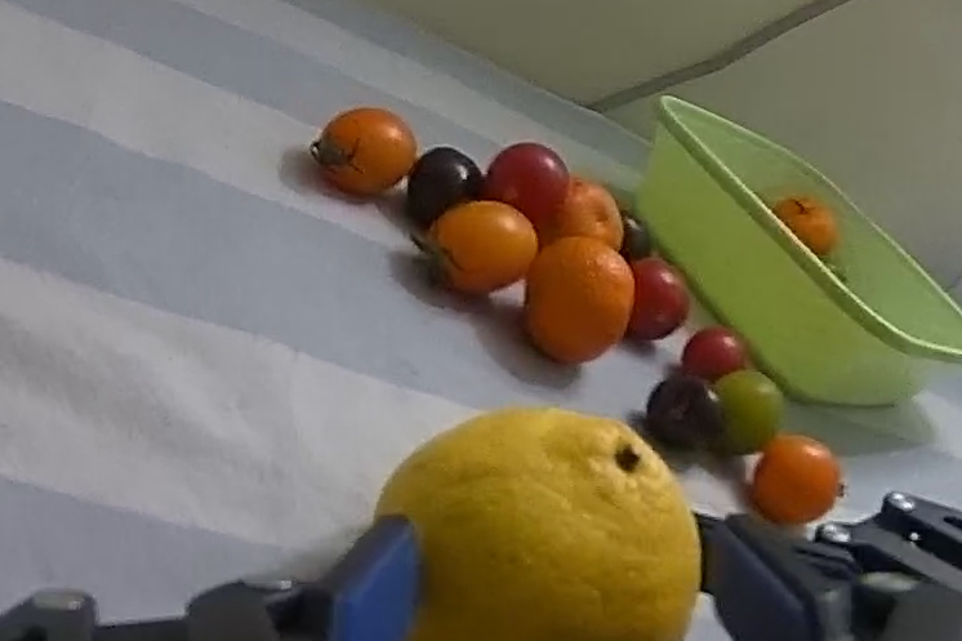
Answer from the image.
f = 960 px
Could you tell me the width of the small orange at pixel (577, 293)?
The breadth of the small orange at pixel (577, 293) is about 3.2 centimeters.
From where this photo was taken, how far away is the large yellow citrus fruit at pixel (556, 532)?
The z-distance from the camera to the large yellow citrus fruit at pixel (556, 532) is 14.8 centimeters.
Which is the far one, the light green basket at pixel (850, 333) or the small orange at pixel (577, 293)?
Comparing how far the light green basket at pixel (850, 333) and the small orange at pixel (577, 293) are from the camera, the farther is the light green basket.
